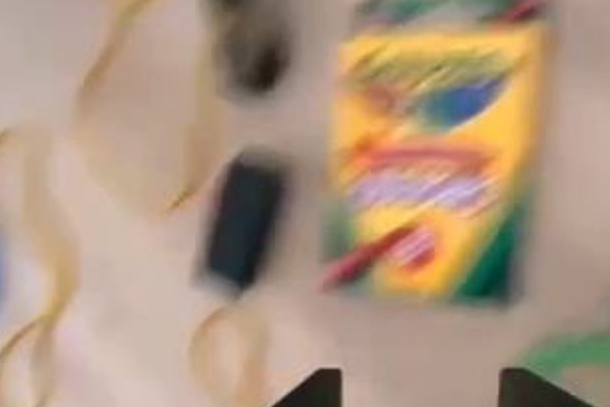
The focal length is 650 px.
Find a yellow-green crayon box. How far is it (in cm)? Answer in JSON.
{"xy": [439, 84], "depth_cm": 23.6}
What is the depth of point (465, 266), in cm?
23.5
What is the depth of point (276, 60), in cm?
26.2
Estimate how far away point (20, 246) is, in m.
0.315
